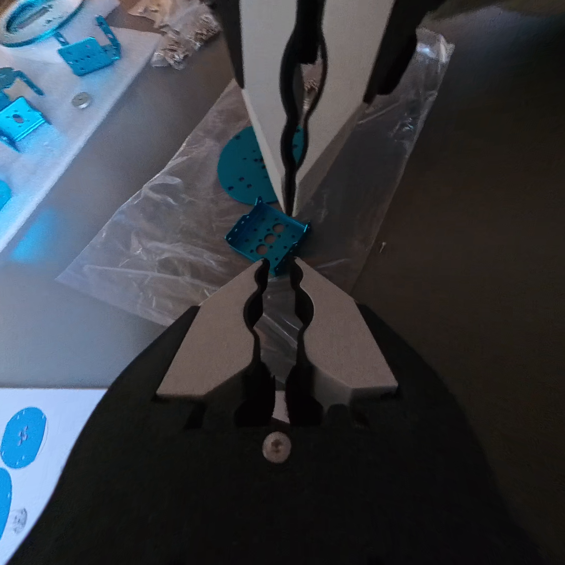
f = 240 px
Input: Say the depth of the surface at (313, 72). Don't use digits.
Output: twenty-one centimetres
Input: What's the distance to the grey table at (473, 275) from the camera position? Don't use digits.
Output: fourteen centimetres
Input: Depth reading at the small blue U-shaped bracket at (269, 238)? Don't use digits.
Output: seventeen centimetres
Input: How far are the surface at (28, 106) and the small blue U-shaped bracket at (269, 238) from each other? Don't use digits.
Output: twenty-eight centimetres
